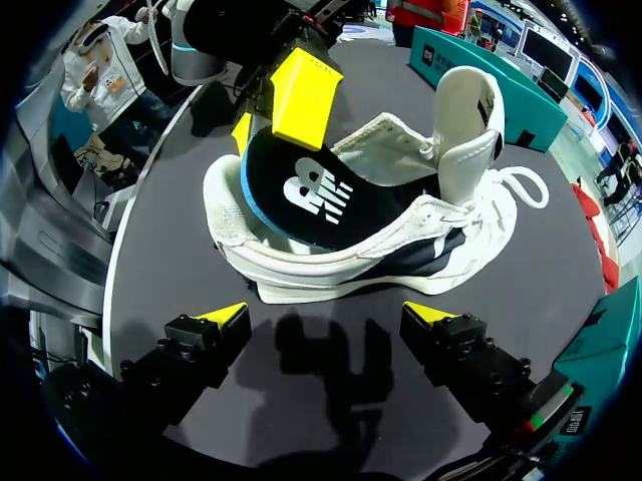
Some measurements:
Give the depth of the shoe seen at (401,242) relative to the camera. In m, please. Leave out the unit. 0.103
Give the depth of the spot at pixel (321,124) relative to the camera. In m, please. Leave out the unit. 0.077
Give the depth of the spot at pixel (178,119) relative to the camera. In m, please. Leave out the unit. 0.367
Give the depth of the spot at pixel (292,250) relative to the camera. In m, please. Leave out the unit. 0.154
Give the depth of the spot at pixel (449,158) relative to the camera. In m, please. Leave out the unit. 0.071
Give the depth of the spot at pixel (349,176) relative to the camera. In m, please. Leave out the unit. 0.133
